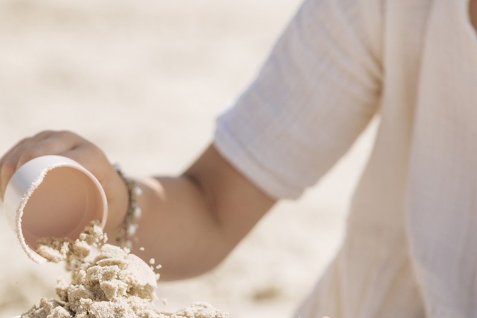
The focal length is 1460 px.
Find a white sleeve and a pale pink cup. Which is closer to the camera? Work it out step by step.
White sleeve: pixel (315, 76), depth ~ 90.2 cm
Pale pink cup: pixel (52, 202), depth ~ 74.1 cm
Compare the depths: 74.1 < 90.2
Answer: pale pink cup
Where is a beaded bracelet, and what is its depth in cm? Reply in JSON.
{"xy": [131, 212], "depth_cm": 81.6}
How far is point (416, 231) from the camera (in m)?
0.884
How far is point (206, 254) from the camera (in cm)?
89.6
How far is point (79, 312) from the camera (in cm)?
68.0
